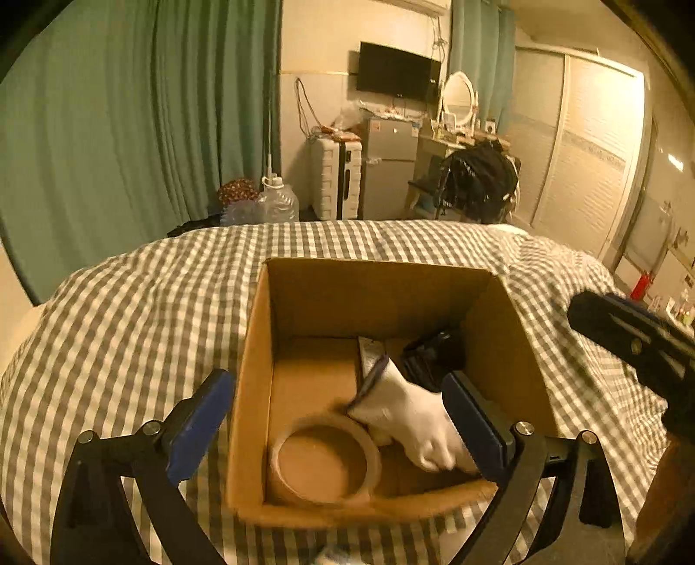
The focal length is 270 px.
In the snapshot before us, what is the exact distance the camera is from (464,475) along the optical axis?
18.7 centimetres

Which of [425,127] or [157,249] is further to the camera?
[425,127]

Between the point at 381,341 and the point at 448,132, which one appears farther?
the point at 448,132

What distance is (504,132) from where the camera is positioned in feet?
6.488

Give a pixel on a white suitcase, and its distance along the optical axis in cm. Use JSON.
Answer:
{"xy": [336, 178], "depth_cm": 161.5}

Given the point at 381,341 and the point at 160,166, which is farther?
the point at 160,166

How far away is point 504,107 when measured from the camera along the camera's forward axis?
70.29 inches

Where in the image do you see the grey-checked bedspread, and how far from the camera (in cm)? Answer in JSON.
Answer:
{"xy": [130, 313], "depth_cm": 22.0}

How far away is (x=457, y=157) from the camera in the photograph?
1.119m

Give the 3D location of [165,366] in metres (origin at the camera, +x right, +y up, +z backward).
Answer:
(-0.165, -0.066, -0.212)

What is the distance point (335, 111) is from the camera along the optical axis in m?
1.655

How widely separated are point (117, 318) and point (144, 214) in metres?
1.475

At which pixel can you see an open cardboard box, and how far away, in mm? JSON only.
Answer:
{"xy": [378, 267], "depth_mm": 217}

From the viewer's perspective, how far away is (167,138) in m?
1.370

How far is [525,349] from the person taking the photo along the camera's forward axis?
0.179m

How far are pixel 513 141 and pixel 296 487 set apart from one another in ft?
10.124

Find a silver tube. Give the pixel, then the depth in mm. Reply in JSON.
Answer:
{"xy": [371, 352], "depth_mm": 273}

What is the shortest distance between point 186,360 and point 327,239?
265mm

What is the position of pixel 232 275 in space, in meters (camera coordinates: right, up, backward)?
(-0.131, 0.027, -0.314)

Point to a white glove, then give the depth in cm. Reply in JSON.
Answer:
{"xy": [408, 417], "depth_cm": 17.7}

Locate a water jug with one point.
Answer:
(278, 204)

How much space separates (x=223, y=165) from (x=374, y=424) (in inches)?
84.85

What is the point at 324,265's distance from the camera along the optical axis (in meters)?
0.212
